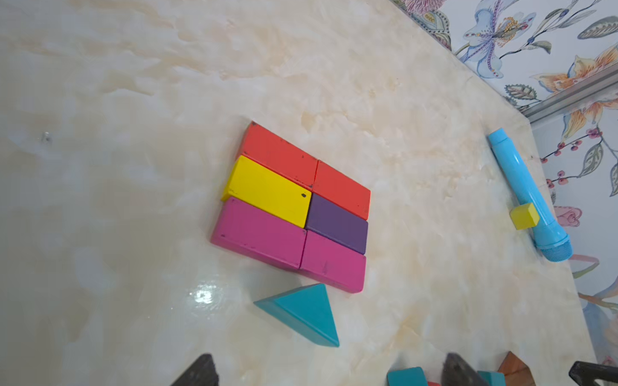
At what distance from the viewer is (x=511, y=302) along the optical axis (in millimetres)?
371

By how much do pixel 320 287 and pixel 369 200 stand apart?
0.333 feet

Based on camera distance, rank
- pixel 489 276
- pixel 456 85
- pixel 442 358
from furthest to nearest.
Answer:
pixel 456 85 > pixel 489 276 > pixel 442 358

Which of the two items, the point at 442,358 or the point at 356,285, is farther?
the point at 442,358

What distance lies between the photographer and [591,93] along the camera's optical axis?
61.2 cm

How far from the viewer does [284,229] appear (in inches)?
8.01

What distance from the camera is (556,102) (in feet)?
2.16

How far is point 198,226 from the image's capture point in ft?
0.62

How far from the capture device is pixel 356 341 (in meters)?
0.22

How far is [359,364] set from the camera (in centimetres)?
21.7

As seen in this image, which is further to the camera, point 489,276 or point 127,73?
point 489,276

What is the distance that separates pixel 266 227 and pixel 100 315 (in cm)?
9.7

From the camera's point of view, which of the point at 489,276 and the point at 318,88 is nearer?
the point at 318,88

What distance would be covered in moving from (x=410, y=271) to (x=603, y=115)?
68.1cm

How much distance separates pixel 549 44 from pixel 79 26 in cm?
73.3

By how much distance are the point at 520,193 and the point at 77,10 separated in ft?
1.91

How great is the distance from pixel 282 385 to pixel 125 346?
0.307 ft

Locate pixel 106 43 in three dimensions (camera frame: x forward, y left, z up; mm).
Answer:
(196, 126, 87)

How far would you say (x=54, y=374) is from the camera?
0.442 ft

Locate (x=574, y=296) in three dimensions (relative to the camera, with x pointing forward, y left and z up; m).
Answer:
(0.511, -0.520, -0.190)

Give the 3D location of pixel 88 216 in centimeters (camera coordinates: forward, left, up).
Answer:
(16.1, 11.5, -1.2)

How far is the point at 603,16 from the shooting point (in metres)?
0.49

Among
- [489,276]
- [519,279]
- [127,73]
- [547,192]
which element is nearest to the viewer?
[127,73]
